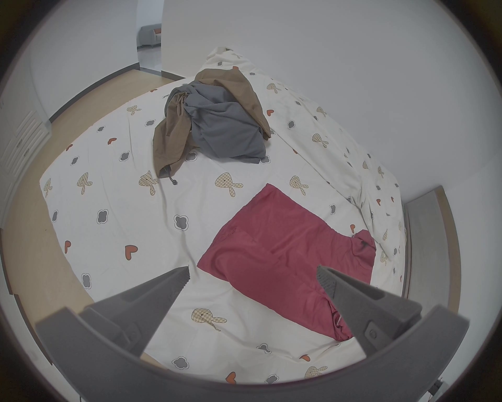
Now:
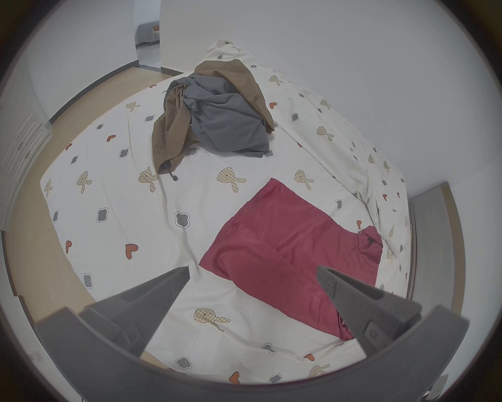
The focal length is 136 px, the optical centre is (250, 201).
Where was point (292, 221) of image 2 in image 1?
[287, 224]
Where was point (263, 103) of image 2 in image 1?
[261, 112]
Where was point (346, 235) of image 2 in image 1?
[339, 239]
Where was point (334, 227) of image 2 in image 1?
[328, 231]
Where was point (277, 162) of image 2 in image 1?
[273, 168]
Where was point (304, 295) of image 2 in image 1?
[299, 296]
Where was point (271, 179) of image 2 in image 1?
[267, 184]
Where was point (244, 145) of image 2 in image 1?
[241, 151]
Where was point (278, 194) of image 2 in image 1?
[274, 198]
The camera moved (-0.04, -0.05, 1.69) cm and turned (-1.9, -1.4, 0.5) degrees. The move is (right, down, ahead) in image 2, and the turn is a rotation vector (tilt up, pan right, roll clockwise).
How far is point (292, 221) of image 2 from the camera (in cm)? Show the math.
Match in image 1: (287, 224)
Lens distortion: small
With the camera's turn undone = (287, 224) rotated by (1.9, 1.4, -0.5) degrees = (291, 219)
Parallax in y = 219 - 221 = -2 px, too small to triangulate
Depth by eye ≈ 38.8 cm
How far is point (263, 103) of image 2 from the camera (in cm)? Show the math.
Match in image 1: (261, 112)
Lens distortion: too large to triangulate
Depth by eye ≈ 35.2 cm
